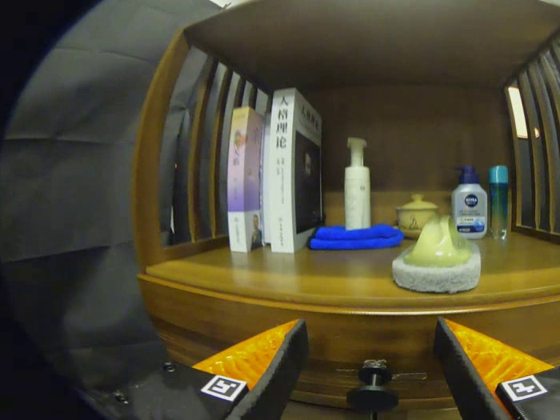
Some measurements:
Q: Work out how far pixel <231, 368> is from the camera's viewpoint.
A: 9.5 centimetres
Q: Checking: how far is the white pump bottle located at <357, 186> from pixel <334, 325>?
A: 29.4 centimetres
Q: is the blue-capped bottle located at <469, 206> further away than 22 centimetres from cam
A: yes
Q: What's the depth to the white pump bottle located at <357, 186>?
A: 41.3 centimetres
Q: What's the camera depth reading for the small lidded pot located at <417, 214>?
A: 37.6 centimetres
